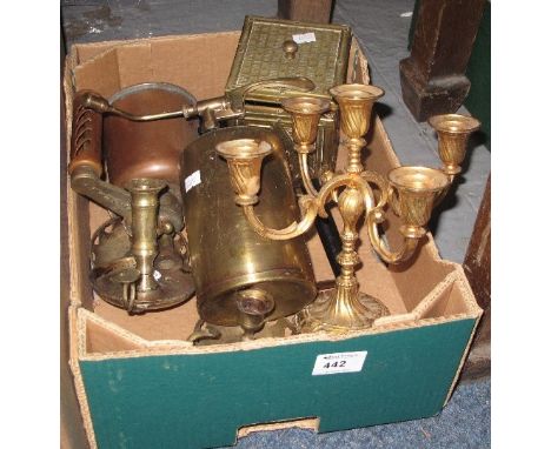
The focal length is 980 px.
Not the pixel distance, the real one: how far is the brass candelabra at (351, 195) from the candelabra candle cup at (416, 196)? About 102 mm.
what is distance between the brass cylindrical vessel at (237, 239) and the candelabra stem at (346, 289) About 135 mm.
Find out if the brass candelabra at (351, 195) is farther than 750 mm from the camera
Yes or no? Yes.
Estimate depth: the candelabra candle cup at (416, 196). About 889 mm.
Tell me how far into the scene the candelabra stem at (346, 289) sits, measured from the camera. About 1086 mm.
